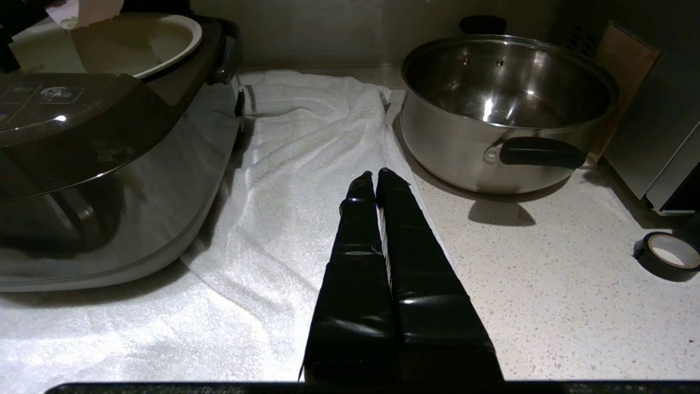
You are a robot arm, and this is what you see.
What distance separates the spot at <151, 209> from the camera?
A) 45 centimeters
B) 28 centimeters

B

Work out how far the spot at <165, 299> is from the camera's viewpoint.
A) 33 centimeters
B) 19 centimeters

A

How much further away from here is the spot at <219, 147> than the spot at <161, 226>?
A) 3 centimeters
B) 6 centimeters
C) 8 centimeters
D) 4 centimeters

C

